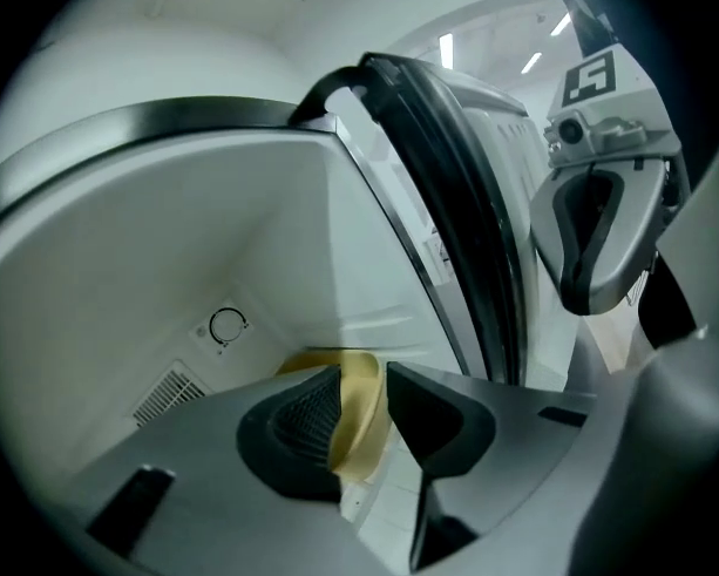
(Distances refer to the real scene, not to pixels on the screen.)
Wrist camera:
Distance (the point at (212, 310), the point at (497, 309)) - 28.5cm
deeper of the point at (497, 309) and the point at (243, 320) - the point at (243, 320)
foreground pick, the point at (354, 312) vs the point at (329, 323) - the point at (354, 312)
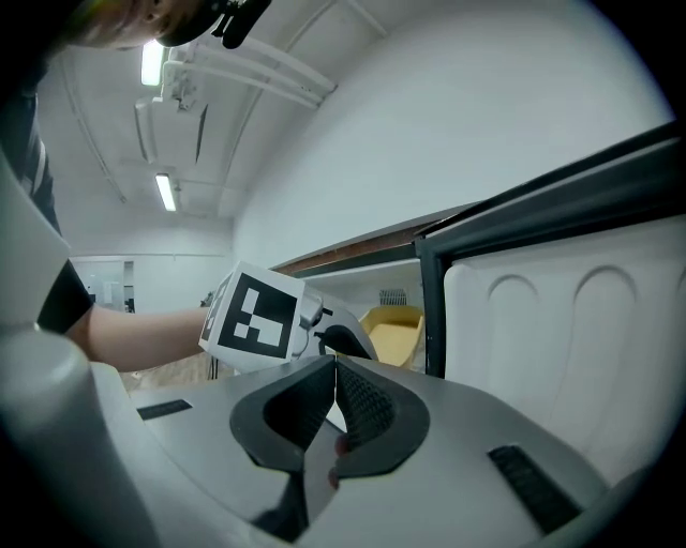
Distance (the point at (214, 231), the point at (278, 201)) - 327.2cm
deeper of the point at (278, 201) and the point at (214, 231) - the point at (214, 231)
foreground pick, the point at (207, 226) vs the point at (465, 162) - the point at (465, 162)
